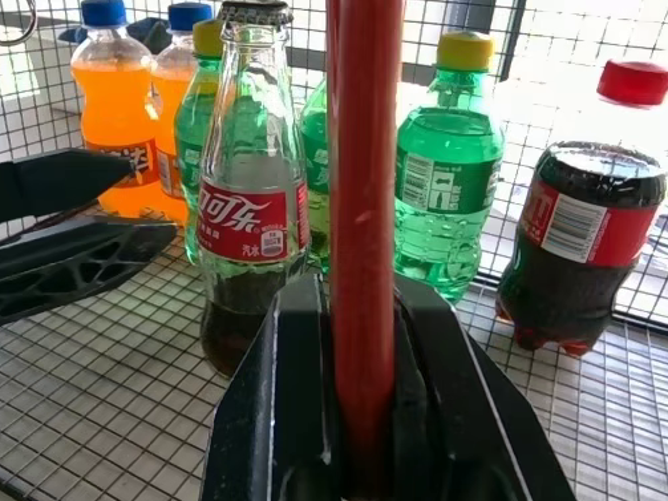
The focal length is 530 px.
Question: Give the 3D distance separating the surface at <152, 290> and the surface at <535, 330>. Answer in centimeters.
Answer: approx 24.0 cm

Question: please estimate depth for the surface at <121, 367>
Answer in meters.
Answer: It's about 0.281 m away.

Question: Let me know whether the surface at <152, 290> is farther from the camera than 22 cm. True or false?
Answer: True

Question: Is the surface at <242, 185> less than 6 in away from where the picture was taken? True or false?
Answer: False

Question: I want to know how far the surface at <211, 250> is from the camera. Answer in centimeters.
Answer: The camera is 23.8 cm from the surface at <211, 250>.

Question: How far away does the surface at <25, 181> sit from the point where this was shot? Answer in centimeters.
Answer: Estimated at 22.6 cm.

